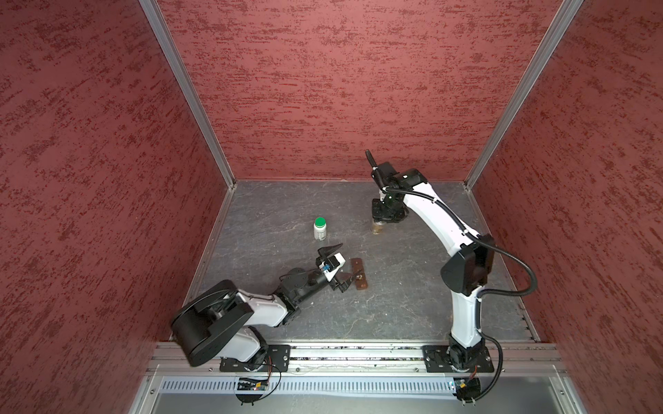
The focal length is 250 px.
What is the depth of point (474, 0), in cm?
70.5
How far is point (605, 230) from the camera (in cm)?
63.1
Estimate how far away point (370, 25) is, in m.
0.750
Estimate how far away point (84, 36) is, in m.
0.550
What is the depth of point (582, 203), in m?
0.692
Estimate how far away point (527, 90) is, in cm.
88.7
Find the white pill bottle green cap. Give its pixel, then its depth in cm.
(320, 225), 95.7 cm
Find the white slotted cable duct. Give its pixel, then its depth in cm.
(203, 385), 72.3 cm
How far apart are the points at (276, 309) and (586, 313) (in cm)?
83.1
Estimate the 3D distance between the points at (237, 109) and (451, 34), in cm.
78.9
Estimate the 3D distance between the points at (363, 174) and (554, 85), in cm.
75.1
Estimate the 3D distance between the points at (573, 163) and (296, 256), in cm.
94.3
